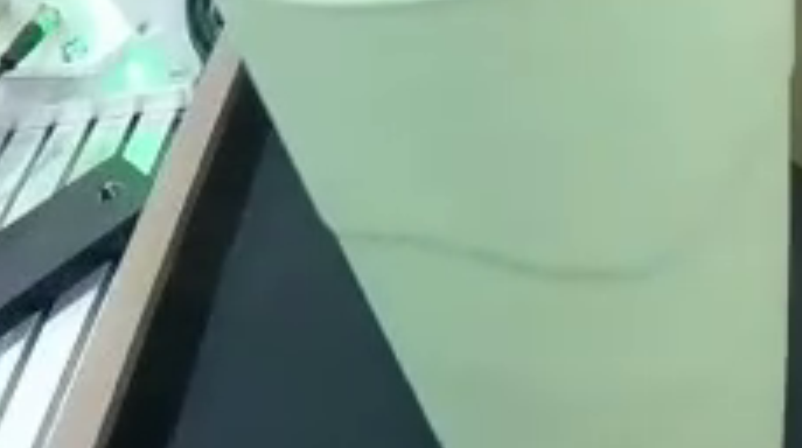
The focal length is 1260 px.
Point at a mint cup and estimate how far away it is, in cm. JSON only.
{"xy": [432, 47], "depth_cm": 14.6}
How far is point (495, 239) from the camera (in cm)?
17.0
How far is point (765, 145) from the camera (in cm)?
17.7
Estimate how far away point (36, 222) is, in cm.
64.4
